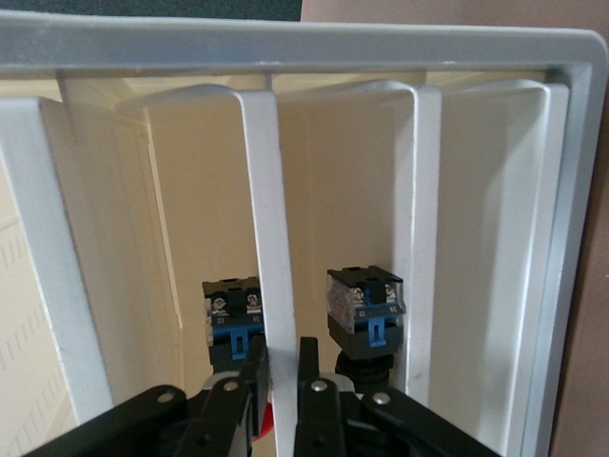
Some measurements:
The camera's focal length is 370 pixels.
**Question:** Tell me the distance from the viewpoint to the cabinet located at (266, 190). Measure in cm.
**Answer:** 12.3 cm

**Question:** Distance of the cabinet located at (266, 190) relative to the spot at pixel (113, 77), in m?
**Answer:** 0.057 m

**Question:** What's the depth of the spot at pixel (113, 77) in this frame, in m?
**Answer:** 0.109 m

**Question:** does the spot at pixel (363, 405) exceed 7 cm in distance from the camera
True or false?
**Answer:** true

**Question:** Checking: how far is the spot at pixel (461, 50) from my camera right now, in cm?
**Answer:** 13.1 cm

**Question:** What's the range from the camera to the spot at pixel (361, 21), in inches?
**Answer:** 14.5 in

